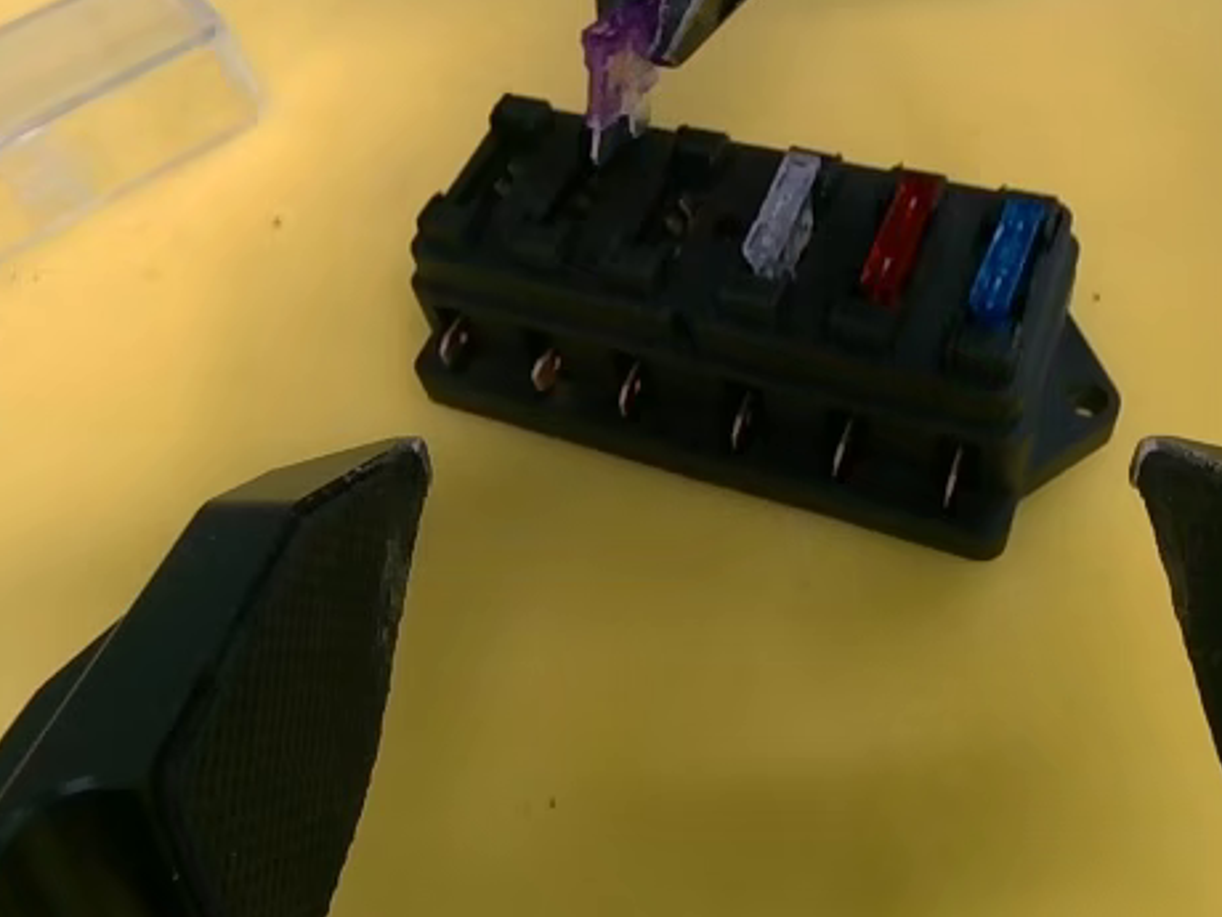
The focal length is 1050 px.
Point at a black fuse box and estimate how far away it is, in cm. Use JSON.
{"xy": [891, 378], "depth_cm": 13.6}
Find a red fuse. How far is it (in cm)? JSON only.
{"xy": [891, 256], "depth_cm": 14.1}
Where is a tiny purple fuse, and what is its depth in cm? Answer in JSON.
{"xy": [620, 43], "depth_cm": 13.1}
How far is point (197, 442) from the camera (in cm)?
16.9
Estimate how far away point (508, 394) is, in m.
0.162
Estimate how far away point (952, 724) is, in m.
0.134
